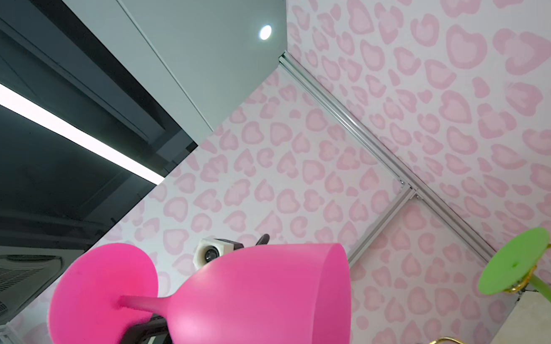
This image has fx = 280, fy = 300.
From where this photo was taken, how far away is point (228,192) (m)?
0.868
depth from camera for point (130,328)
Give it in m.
0.219
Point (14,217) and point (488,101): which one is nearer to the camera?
point (488,101)
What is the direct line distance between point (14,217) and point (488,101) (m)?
3.043
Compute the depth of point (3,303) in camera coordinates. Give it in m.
2.577
